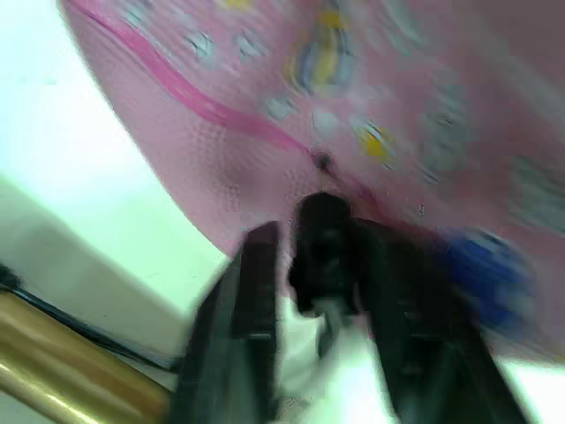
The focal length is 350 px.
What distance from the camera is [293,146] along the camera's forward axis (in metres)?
0.11

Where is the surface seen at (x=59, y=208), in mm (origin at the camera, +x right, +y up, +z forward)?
(-121, 1, 182)

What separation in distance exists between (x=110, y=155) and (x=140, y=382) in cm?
11.6

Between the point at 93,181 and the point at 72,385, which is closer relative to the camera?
the point at 72,385

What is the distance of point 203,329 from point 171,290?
12.2 cm

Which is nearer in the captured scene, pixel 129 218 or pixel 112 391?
pixel 112 391

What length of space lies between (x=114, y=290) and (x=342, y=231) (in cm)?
14.0

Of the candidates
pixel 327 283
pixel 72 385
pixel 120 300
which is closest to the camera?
pixel 327 283

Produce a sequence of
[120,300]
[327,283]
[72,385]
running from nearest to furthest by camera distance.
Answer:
[327,283] < [72,385] < [120,300]

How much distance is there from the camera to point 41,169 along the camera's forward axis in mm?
184

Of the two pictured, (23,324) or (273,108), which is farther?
(23,324)

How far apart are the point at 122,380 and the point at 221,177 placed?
9.0cm

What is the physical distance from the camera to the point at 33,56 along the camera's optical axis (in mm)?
189

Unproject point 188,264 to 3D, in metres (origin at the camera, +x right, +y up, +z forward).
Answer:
(-0.051, -0.028, 0.180)

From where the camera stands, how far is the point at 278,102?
106mm

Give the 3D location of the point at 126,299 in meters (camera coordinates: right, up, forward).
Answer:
(-0.082, -0.046, 0.177)

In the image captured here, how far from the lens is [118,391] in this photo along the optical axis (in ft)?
0.43

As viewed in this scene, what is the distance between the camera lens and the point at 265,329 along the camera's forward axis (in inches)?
2.50

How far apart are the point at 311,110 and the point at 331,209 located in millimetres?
31

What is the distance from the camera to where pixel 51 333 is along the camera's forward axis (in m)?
0.14

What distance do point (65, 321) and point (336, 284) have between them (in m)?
0.15

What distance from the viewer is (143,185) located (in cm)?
18.3

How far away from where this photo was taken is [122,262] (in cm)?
17.9
